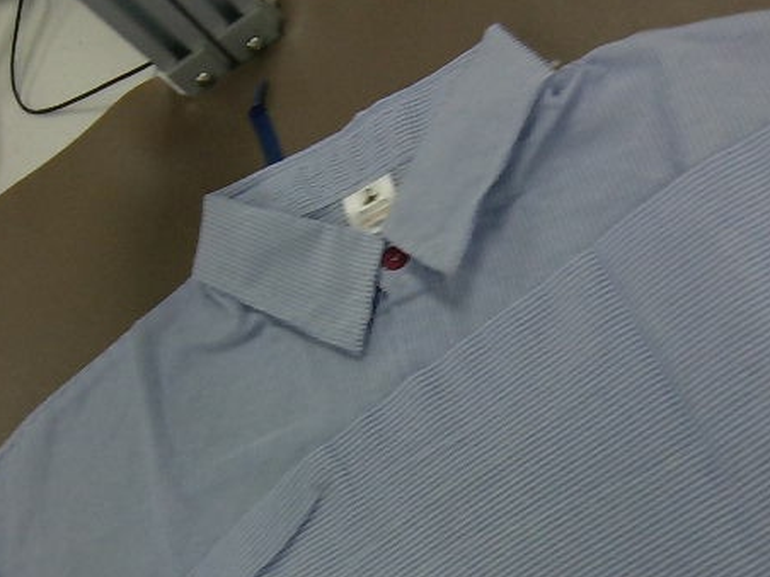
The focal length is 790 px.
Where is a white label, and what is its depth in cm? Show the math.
Location: (367, 206)
Endpoints: (348, 222), (394, 195)
Apparent span = √((394 − 348)² + (222 − 195)²) = 53 px
Actual span ≈ 2.5 cm
Depth = focal length × actual span ÷ apparent span = 790 × 2.5 ÷ 53 = 37.3 cm
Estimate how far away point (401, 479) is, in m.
0.332
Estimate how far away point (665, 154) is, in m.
0.318
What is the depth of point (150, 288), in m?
0.412
